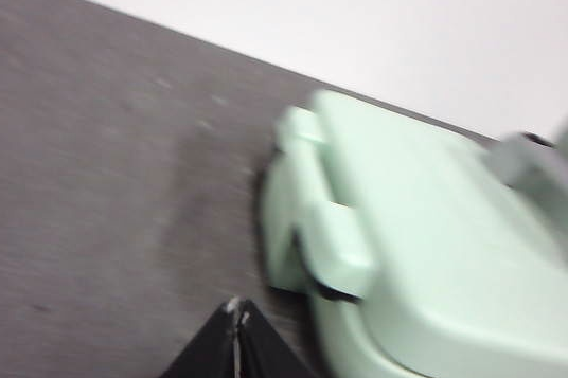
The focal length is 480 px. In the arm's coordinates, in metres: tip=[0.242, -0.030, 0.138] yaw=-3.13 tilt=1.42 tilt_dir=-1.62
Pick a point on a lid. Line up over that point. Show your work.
Lid: at (463, 304)
Where the gripper would land: below the picture
Offset right in the picture ≈ 0.114 m
Offset up in the picture ≈ 0.072 m
Picture right, in the arm's axes = (cos(yaw), sin(yaw)) = (cos(-3.13), sin(-3.13)) = (-1.000, -0.012)
Picture up, in the arm's axes = (-sin(yaw), cos(yaw)) = (0.012, -1.000)
Move = offset right * picture right + offset up * picture up = 0.114 * (-1.000, -0.012) + 0.072 * (0.012, -1.000) = (-0.113, -0.073) m
Target = tip + move = (0.242, -0.030) + (-0.113, -0.073) = (0.129, -0.103) m
Length of the move = sqrt((-0.113)^2 + (-0.073)^2) = 0.135 m
Already lined up (within 0.02 m)? 0.135 >= 0.02, so no
